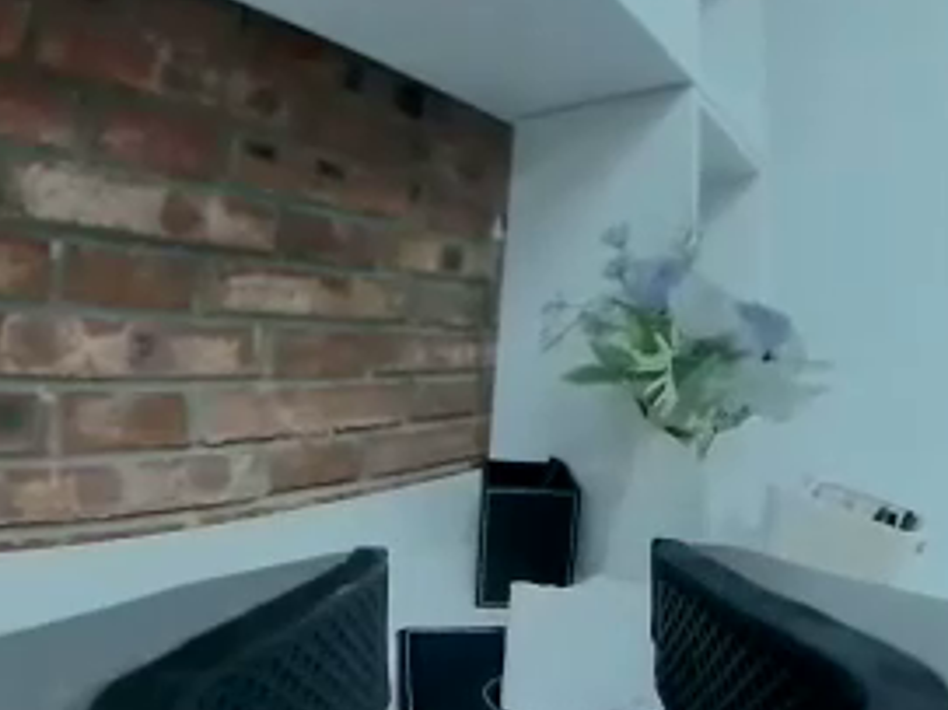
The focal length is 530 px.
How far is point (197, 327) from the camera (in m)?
0.420
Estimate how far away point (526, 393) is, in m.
0.563
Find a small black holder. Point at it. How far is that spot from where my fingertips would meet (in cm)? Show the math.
Where the fingertips would meet: pixel (544, 531), depth ~ 11.0 cm
Small black holder: pixel (533, 501), depth ~ 44.5 cm
Forward = object depth - fingertip depth = 44.5 - 11.0 = 33.5 cm
Right of the fingertips ~ 1.4 cm
Down from the fingertips ~ 13.4 cm
Straight-line distance = sqrt(forward**2 + right**2 + down**2) = sqrt(33.5**2 + 1.4**2 + 13.4**2) = 36.1 cm
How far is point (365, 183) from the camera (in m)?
0.550
